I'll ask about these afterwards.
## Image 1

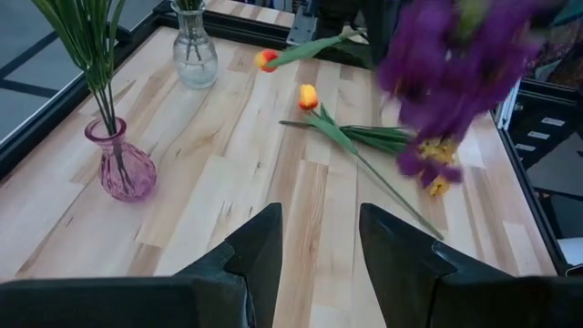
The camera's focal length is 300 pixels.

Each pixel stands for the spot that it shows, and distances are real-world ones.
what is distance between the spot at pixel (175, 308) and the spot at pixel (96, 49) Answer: 29.4 centimetres
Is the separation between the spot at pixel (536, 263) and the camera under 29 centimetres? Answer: no
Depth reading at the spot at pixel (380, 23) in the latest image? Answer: 23.4 centimetres
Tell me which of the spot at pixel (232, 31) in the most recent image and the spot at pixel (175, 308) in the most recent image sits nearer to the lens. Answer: the spot at pixel (175, 308) in the most recent image
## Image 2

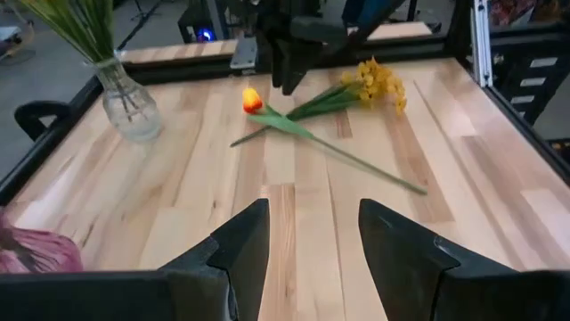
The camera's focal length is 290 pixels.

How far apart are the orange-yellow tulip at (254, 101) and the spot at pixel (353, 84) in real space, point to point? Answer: 16.8 centimetres
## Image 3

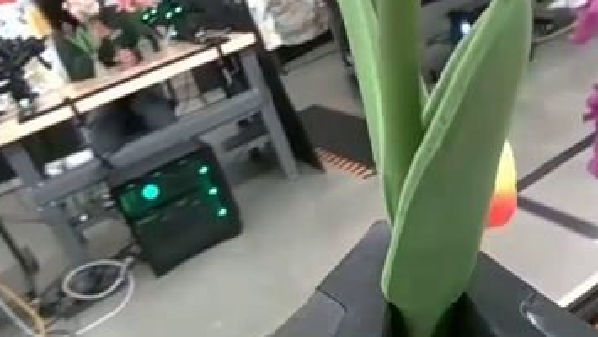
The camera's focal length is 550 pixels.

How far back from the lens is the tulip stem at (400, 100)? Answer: 7.7 centimetres
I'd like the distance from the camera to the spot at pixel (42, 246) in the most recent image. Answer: 329.1 centimetres
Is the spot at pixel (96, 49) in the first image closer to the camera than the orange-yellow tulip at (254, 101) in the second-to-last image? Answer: yes
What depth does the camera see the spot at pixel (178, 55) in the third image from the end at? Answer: 47.8 centimetres
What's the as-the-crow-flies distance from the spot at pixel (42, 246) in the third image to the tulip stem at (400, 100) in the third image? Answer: 355.8 centimetres
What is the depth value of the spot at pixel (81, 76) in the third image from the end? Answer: 48.0 centimetres
